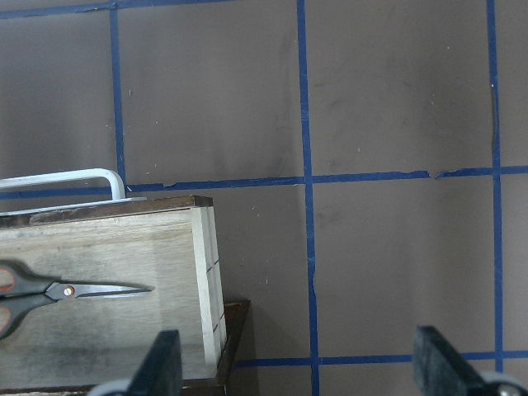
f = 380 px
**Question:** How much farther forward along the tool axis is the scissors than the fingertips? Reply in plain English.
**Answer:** Around 8.7 in to go.

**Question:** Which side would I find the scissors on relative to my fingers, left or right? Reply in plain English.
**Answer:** Left for the scissors.

